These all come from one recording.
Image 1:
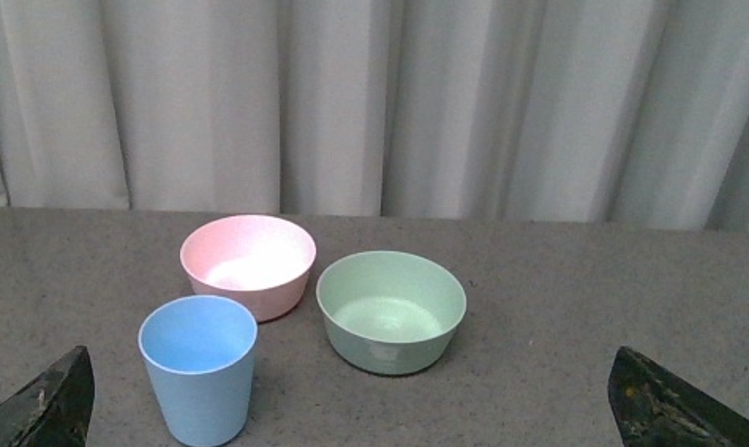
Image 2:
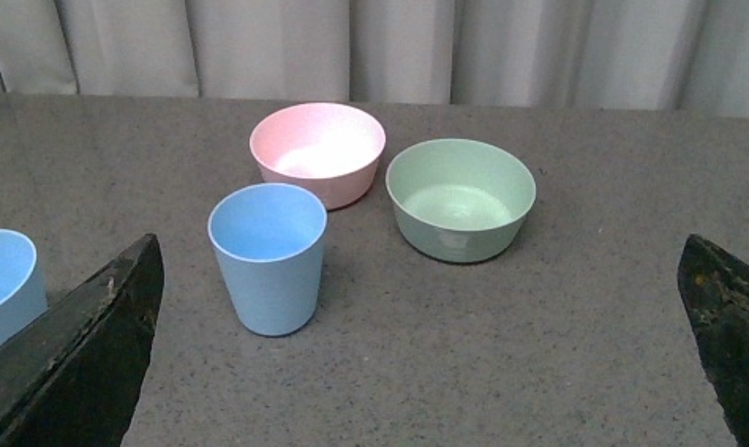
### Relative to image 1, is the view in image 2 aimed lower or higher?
Lower

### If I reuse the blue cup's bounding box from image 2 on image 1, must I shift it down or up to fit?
Down

